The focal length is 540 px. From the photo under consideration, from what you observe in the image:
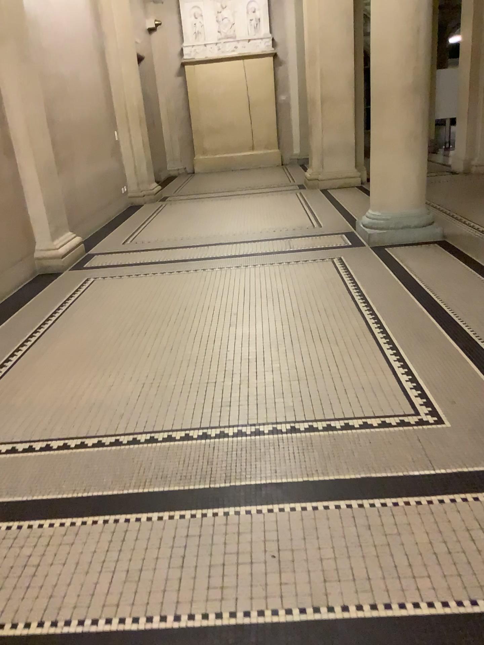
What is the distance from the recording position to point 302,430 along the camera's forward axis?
2.36m

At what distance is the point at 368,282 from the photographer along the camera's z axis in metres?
4.22

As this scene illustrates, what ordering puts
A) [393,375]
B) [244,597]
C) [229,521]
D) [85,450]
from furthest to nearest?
[393,375] > [85,450] > [229,521] > [244,597]

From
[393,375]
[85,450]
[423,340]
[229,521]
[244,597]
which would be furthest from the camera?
[423,340]

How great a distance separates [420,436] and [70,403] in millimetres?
1727

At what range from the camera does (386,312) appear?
11.7ft

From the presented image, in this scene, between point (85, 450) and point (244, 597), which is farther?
point (85, 450)

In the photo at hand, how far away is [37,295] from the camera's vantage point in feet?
15.4

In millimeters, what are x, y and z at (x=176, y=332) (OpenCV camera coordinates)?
(-429, 114, 3570)

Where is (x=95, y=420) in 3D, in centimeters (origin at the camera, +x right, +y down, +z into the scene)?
(-70, 51, 260)

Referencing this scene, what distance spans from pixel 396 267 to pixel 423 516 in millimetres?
3013

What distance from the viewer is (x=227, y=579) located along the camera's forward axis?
1642 mm

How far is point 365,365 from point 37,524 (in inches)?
69.4

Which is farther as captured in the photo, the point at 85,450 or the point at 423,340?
the point at 423,340

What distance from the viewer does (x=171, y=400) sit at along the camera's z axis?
272cm

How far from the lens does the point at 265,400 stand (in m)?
2.64

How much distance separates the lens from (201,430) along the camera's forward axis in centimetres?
243

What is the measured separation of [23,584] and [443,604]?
49.9 inches

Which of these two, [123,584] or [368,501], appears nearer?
[123,584]

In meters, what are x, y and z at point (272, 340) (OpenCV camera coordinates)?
(0.19, 0.15, 3.31)

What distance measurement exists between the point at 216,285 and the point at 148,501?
2.68 m

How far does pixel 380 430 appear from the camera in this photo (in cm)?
231

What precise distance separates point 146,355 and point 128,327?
0.52m
